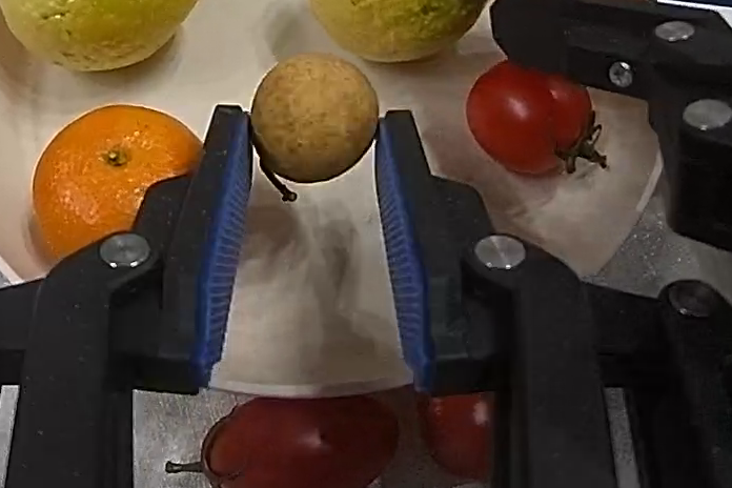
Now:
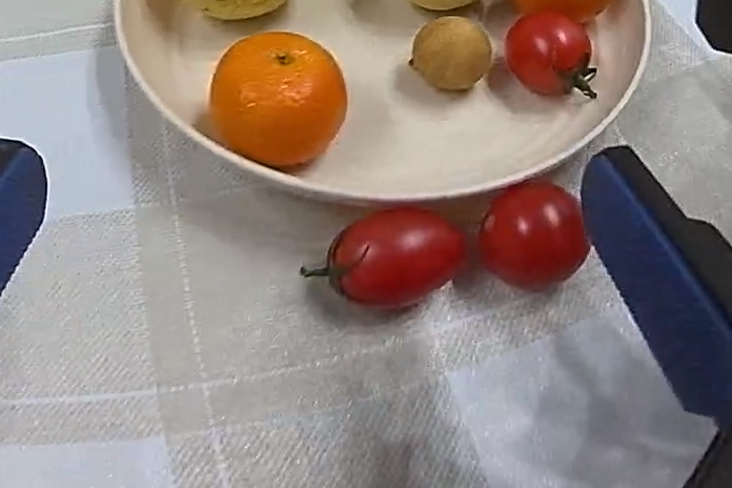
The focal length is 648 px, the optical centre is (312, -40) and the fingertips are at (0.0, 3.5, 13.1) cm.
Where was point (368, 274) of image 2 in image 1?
[250, 483]
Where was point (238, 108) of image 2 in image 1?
[57, 222]
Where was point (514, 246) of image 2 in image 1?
[465, 438]
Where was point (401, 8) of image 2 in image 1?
[326, 43]
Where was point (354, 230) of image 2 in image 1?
[230, 425]
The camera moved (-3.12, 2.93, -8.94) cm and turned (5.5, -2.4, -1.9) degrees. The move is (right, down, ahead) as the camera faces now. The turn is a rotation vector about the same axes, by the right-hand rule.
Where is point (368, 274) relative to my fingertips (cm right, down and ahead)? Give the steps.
Same point in image 1: (250, 483)
Lens distortion: too large to triangulate
Estimated depth ≈ 19.1 cm
Right of the camera ≈ 1.8 cm
Down from the camera ≈ 10.2 cm
From the fingertips = (right, down, depth) - fingertips = (1.8, 10.2, 19.1) - (0.0, 3.5, 13.1) = (1.8, 6.7, 6.0) cm
Between the fingers? no
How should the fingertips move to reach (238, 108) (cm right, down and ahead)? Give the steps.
Same point in image 1: (57, 222)
Lens distortion: too large to triangulate
Estimated depth ≈ 23.1 cm
Right of the camera = (x - centre x) × depth / focal length = (238 - 312) × 23.1 / 648 = -2.6 cm
Down from the camera = (y - centre y) × depth / focal length = (108 - (-40)) × 23.1 / 648 = 5.3 cm
From the fingertips = (right, down, depth) - fingertips = (-2.6, 5.3, 23.1) - (0.0, 3.5, 13.1) = (-2.6, 1.8, 10.0) cm
Between the fingers? no
